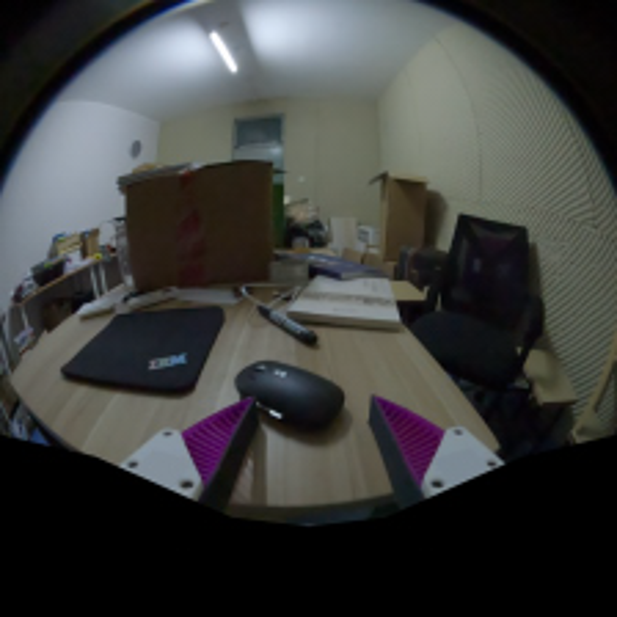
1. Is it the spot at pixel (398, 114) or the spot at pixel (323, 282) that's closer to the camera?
The spot at pixel (323, 282)
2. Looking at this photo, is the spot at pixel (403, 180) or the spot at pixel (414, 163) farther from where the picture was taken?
The spot at pixel (414, 163)
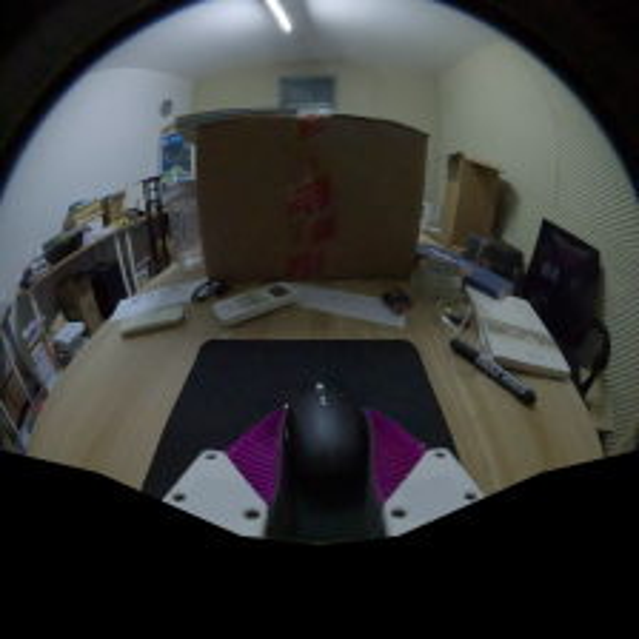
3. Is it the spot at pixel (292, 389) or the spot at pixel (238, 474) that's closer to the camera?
The spot at pixel (238, 474)
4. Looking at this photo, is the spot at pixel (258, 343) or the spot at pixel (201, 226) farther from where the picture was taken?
The spot at pixel (201, 226)
